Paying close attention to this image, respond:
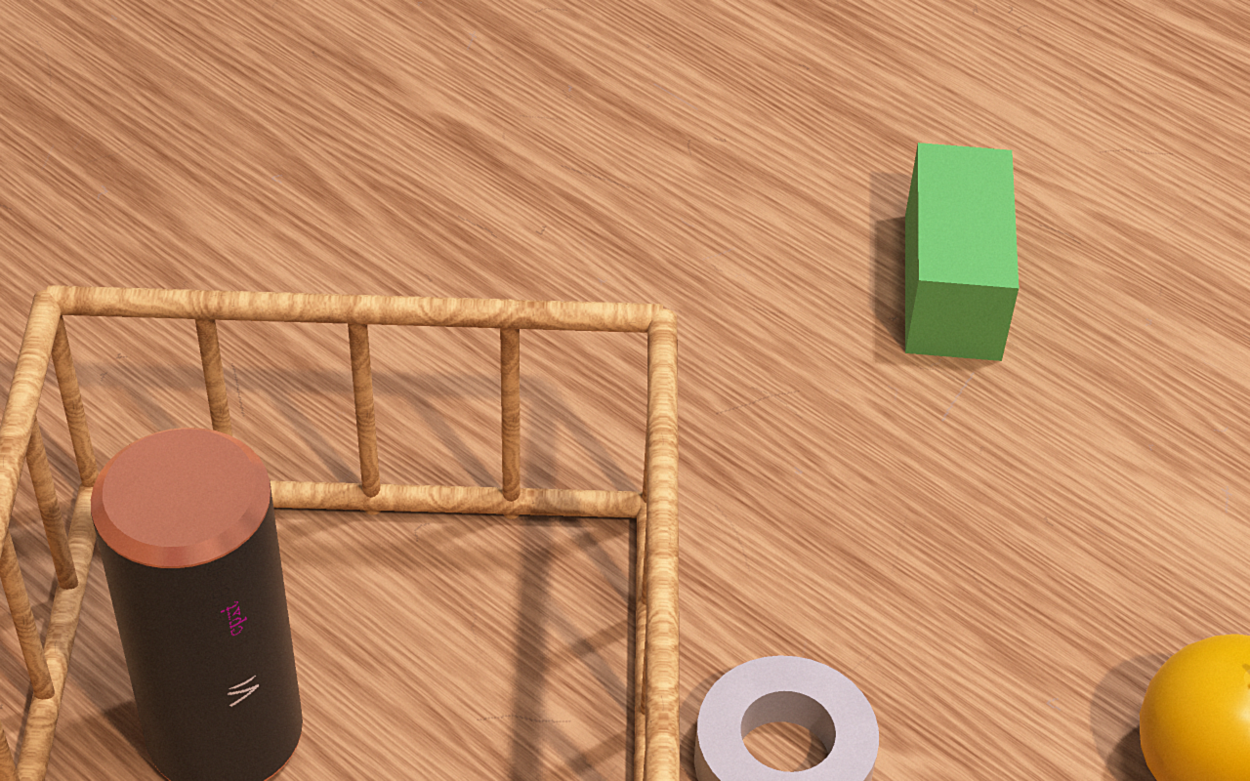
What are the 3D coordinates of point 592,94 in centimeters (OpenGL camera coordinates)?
(-1.4, 13.1, -98.8)

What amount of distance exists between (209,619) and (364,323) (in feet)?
0.412

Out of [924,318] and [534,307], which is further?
[924,318]

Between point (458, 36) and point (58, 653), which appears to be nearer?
point (58, 653)

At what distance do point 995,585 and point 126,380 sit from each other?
341mm

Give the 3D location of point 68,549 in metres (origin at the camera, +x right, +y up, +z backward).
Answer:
(-0.193, -0.055, -0.775)

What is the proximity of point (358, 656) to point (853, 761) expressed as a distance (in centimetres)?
17.8

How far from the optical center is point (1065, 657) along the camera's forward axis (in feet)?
2.610

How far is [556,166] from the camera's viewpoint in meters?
0.957

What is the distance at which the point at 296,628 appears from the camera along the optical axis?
79.3 cm

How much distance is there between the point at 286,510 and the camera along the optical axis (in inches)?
32.62

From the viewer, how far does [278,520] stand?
2.707ft

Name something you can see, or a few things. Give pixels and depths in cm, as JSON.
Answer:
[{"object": "block", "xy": [960, 252], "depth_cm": 87.1}]

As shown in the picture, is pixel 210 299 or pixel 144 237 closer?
pixel 210 299

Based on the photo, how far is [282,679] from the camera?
72.1 cm

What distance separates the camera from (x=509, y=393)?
0.776 metres

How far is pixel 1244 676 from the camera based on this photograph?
2.369ft

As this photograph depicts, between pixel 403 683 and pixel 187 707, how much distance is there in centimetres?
9.7
